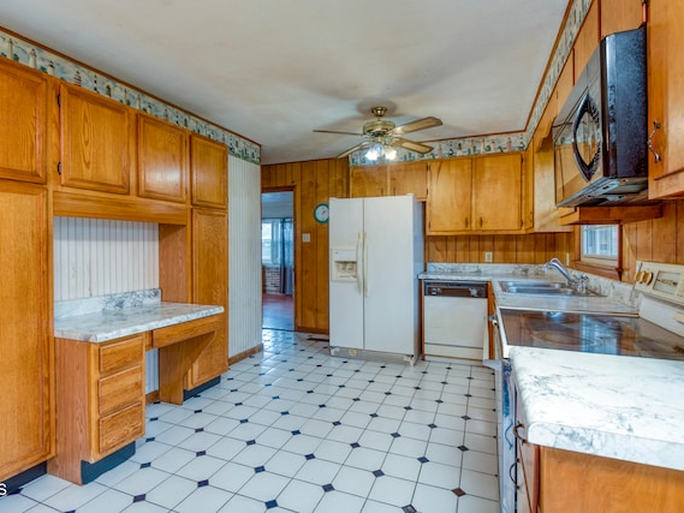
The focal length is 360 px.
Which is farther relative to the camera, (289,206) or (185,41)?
(289,206)

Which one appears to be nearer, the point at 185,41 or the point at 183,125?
the point at 185,41

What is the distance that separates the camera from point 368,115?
10.9ft

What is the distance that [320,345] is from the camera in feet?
14.9

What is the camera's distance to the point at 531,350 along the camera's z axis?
1216 mm

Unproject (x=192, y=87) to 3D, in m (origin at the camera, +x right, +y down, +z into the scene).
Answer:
(-1.12, -1.27, 2.70)

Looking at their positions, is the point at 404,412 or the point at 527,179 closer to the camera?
the point at 404,412

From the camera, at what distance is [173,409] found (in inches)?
110

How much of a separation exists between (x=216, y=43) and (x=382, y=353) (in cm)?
311

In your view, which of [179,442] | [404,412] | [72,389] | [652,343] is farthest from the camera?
[404,412]

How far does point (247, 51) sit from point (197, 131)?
138 centimetres

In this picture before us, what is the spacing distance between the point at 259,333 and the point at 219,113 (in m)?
2.43

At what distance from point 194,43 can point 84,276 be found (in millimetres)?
1683

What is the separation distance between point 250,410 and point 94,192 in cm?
186

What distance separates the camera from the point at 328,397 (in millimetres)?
3019

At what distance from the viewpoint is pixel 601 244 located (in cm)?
271

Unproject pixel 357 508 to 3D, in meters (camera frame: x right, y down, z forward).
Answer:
(0.07, 1.20, 1.74)

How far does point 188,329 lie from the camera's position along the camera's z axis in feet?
8.30

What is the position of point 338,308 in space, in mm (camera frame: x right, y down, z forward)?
(-46, 572, 4032)

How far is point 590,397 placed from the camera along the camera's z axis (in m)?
0.83

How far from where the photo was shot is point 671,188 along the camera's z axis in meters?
0.92

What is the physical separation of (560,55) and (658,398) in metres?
2.12

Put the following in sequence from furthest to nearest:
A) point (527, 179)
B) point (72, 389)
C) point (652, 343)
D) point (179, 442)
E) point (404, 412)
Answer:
point (527, 179) → point (404, 412) → point (179, 442) → point (72, 389) → point (652, 343)
